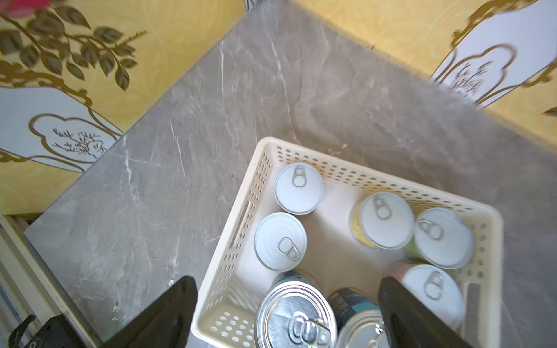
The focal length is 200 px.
From the end effector fingertips to the white perforated basket at (238, 279) it is 0.254 m.
From the fingertips, the distance to the white-lidded can at (298, 184) comes to 0.205 m.
